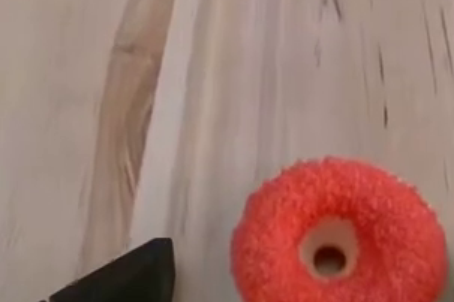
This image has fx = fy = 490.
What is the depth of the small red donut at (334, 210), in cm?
9.8
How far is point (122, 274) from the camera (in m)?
0.084
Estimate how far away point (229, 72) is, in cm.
14.8
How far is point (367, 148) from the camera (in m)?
0.135
